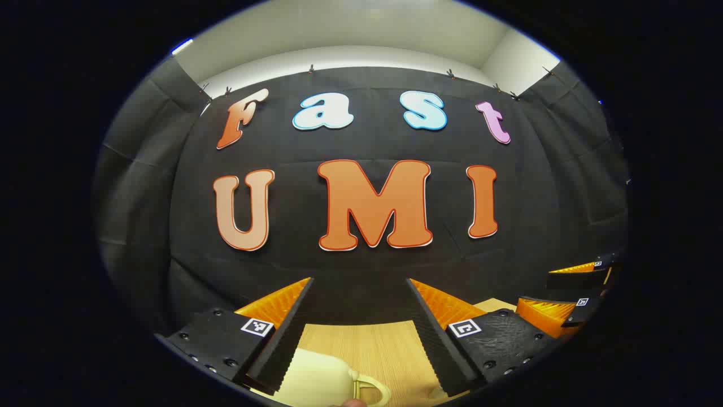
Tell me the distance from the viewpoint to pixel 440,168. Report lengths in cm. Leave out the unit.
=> 61.7
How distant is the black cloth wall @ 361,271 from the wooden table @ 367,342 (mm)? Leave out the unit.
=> 324
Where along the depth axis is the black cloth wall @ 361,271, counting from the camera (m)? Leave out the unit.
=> 0.600
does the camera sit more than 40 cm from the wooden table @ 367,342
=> Yes.
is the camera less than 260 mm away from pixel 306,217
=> No.
